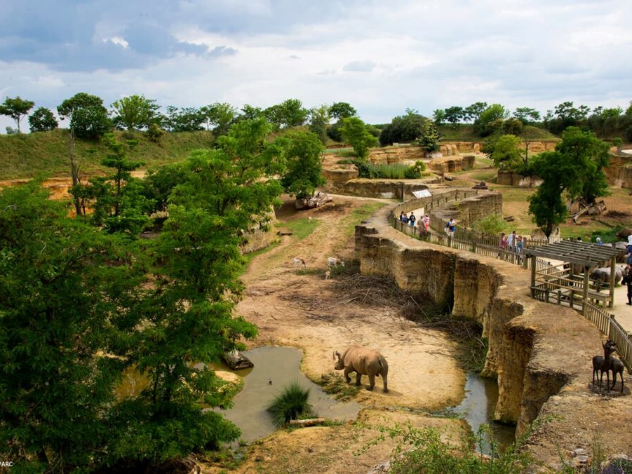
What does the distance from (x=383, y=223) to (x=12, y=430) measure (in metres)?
25.4

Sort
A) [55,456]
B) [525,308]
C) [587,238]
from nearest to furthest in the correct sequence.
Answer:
[55,456] → [525,308] → [587,238]

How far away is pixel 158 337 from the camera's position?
40.9 feet

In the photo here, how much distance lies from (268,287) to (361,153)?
34373mm

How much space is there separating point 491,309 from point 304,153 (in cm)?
2873

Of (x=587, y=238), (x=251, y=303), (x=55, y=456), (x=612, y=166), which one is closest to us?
(x=55, y=456)

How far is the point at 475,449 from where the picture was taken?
44.0 ft

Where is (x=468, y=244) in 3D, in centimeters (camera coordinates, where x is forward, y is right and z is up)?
(2476, 683, -33)

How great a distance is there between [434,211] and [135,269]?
2592 centimetres

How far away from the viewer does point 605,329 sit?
13.9 metres

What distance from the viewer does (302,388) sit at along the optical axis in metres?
18.2

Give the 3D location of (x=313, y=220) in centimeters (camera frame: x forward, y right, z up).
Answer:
(4212, -21, 124)

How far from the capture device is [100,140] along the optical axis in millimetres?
54957

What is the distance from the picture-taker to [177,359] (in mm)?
12723

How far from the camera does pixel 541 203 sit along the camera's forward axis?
29.8 m

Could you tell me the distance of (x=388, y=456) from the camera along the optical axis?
13057 millimetres

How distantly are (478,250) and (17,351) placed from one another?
60.9ft

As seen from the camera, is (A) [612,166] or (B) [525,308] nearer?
(B) [525,308]

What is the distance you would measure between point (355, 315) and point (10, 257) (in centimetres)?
1624

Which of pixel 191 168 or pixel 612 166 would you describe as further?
pixel 612 166

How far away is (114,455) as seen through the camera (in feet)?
37.4

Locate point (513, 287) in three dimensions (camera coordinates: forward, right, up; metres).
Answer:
(18.24, 6.50, -1.65)

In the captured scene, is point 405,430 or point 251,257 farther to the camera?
point 251,257
